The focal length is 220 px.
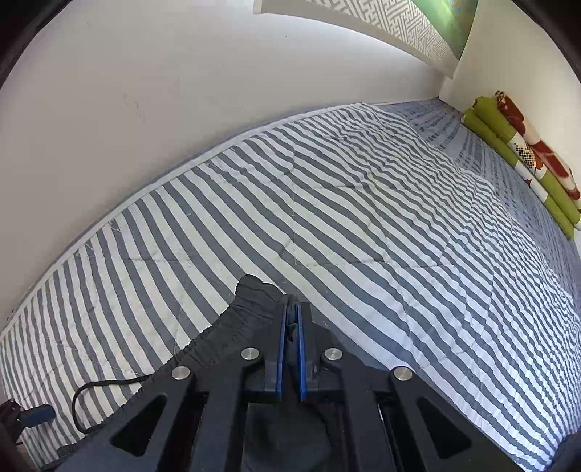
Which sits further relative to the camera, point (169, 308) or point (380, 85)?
point (380, 85)

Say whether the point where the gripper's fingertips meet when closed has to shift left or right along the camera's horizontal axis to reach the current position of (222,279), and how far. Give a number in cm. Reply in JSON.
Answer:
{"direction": "left", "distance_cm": 5.7}

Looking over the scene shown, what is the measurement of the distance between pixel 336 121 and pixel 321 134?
70 millimetres

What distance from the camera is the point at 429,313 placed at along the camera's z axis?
0.179 meters

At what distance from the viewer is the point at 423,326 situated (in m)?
0.171

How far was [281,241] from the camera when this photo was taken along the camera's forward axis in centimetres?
20.4

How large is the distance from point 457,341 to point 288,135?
13.12 inches

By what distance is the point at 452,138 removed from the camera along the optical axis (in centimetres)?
49.9

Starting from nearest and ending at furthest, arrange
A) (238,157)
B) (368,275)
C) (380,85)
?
1. (368,275)
2. (238,157)
3. (380,85)

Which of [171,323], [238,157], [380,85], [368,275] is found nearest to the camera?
[171,323]

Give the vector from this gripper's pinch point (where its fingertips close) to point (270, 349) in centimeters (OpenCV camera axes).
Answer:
(-0.9, -0.1, -5.3)

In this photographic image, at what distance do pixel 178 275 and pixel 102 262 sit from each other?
0.303ft

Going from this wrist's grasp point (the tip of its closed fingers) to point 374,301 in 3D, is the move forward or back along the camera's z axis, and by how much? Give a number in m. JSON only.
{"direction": "forward", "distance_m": 0.052}

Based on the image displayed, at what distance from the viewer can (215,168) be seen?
24.7 cm

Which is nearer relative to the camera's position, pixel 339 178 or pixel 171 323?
pixel 171 323

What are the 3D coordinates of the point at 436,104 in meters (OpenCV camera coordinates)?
(0.760, -0.764, 0.806)

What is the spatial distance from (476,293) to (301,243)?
0.219m

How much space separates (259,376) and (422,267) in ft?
0.677

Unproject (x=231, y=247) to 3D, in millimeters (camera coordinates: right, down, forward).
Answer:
(-52, -3, 195)

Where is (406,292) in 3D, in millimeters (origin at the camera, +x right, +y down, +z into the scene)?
(108, 39, 189)

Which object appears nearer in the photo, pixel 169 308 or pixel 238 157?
pixel 169 308

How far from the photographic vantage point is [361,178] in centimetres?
26.9

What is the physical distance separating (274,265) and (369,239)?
99 millimetres

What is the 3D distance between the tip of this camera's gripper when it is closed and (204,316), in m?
0.075

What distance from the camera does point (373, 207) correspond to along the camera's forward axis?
0.243 meters

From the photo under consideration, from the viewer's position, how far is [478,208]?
0.295 m

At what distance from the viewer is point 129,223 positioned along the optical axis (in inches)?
7.62
